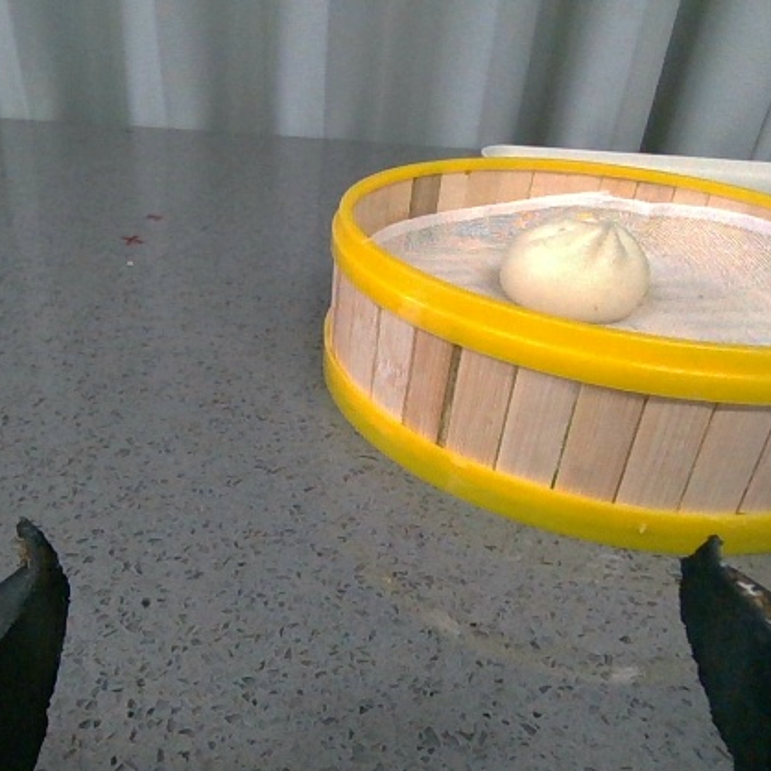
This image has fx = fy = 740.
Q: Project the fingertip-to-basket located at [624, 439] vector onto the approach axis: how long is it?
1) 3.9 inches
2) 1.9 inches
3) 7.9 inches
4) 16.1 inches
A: 1
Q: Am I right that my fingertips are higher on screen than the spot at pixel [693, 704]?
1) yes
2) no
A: 1
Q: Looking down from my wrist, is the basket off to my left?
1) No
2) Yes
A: 1
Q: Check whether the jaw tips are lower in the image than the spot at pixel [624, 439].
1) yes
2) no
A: 1
